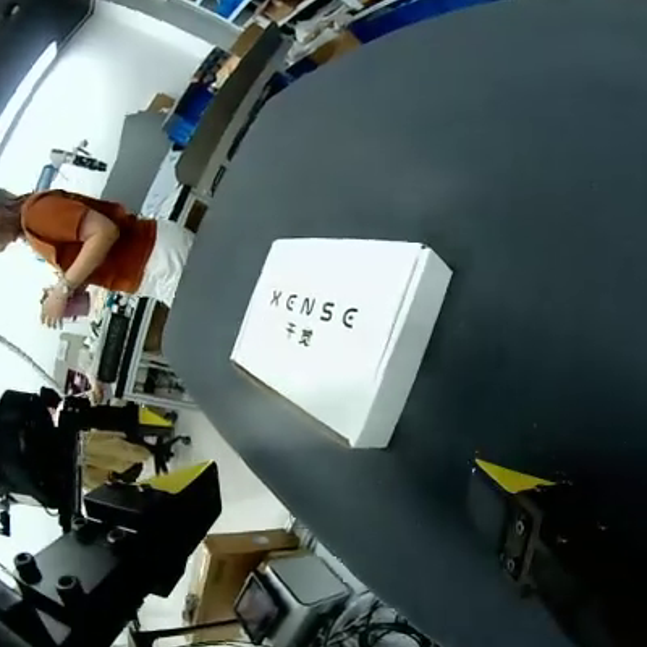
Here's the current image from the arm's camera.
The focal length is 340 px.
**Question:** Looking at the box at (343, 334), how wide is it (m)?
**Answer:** about 0.135m

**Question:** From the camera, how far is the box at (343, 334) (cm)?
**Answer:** about 24.1cm

